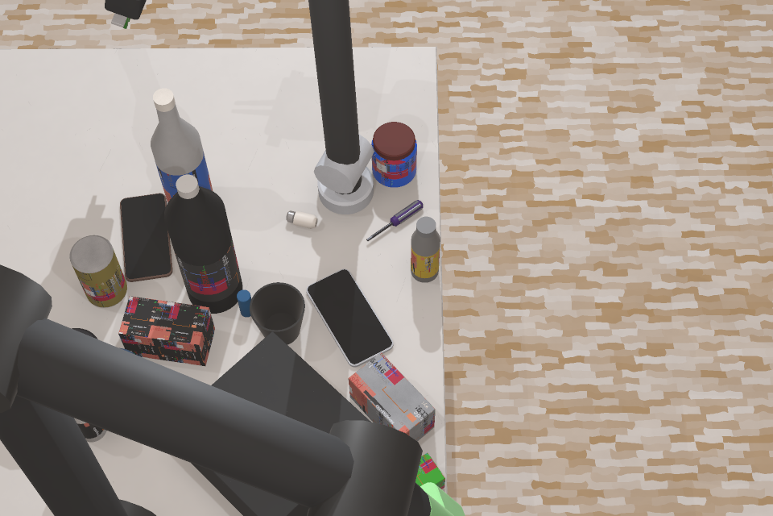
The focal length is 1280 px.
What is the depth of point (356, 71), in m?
2.253
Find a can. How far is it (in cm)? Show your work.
Position in the image: (98, 271)
Opposite edges: (79, 279), (119, 263)
Span in the image = √((119 - 79)² + (279 - 263)²) = 43 px
Actual span ≈ 6.3 cm
Distance = focal length · actual span / span in the image = 1280 · 6.3 / 43 = 187.5 cm
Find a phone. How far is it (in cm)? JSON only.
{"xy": [145, 238], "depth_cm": 208.2}
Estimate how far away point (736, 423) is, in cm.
267.1
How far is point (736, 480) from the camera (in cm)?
261.0
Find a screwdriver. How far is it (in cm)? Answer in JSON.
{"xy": [401, 216], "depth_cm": 208.8}
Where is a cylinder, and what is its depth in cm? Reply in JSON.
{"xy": [244, 302], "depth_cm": 197.5}
